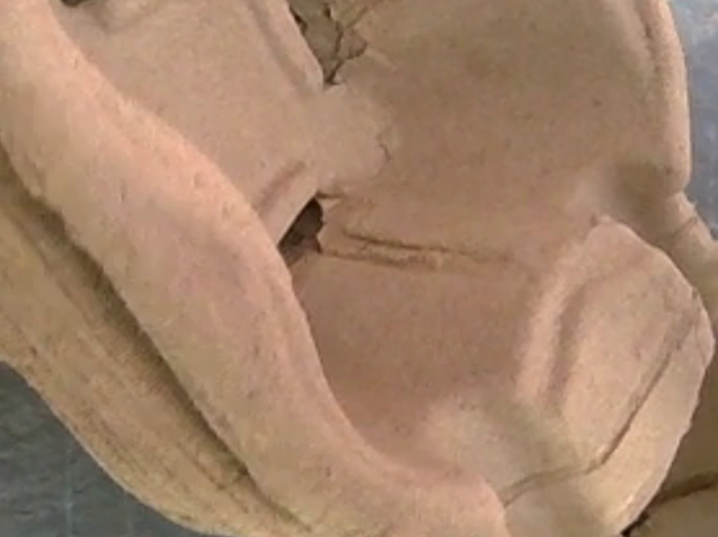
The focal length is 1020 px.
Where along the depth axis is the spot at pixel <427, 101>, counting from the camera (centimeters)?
Depth: 13.5 centimeters.
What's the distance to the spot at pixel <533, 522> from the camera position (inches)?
Looks like 4.9 inches.
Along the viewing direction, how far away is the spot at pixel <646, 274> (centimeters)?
13.2 centimeters.
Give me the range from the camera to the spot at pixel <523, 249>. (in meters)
I'd estimate 0.126 meters.
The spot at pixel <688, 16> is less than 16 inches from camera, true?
Yes.
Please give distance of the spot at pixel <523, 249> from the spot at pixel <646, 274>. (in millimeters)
roughly 18 millimeters
